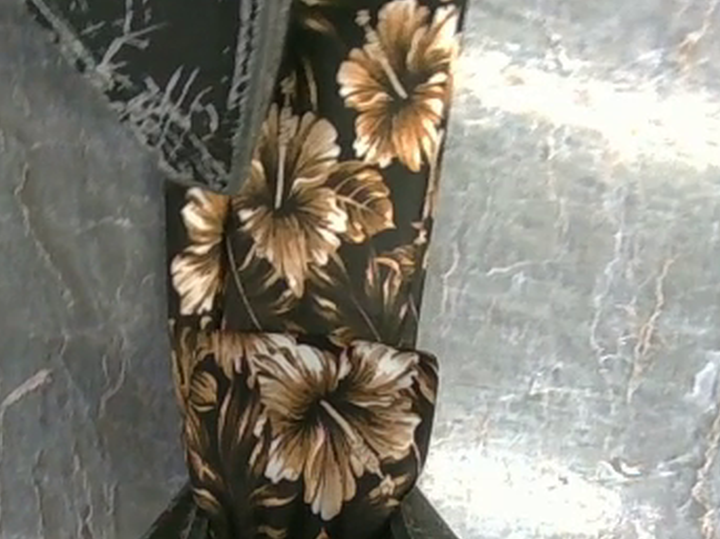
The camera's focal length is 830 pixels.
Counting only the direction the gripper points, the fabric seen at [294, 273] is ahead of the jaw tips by 2.5 centimeters.
